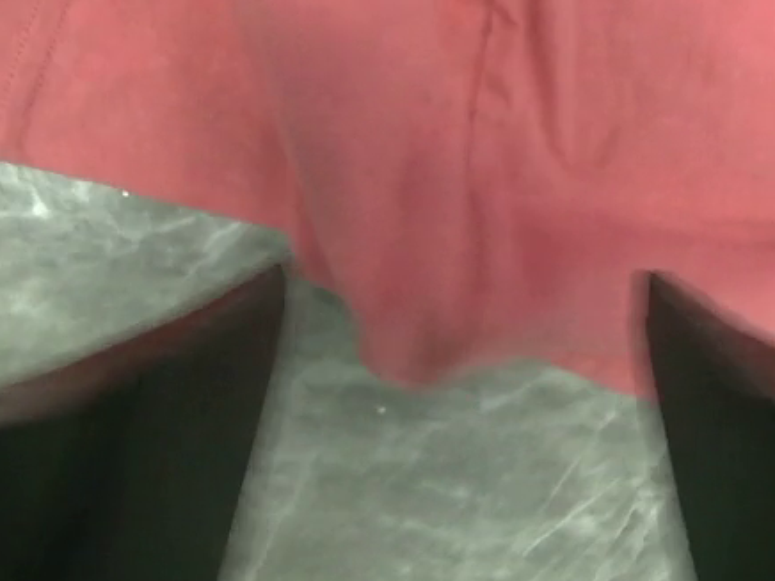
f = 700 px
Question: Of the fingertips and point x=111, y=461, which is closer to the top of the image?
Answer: the fingertips

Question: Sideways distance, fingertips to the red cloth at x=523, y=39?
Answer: 1.5 cm to the right

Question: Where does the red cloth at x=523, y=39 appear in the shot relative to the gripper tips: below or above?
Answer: above

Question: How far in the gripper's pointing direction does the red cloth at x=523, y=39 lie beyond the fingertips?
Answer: 10.2 cm

